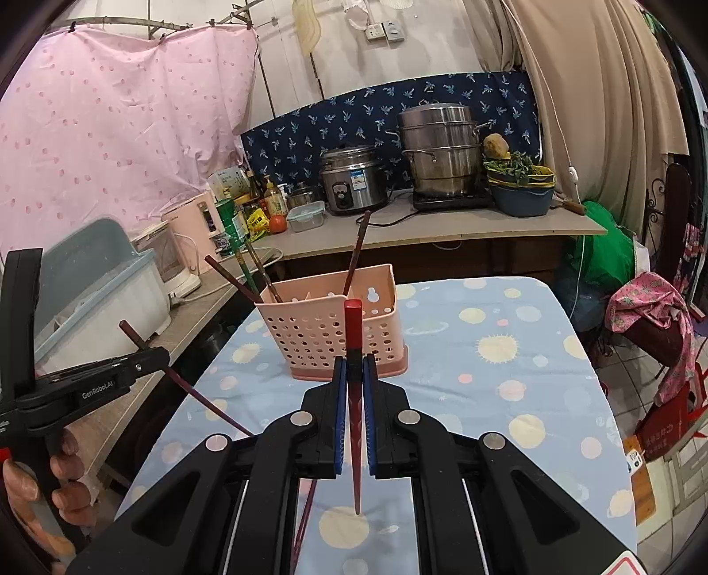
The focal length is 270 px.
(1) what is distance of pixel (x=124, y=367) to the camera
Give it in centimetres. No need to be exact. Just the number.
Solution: 13
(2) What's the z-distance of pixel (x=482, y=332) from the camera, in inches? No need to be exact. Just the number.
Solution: 16
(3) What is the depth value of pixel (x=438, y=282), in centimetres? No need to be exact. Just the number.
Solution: 56
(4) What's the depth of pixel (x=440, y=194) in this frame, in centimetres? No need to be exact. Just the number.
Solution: 86
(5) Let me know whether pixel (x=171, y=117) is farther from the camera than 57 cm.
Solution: Yep.
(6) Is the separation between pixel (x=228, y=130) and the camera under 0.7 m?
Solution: Nope.
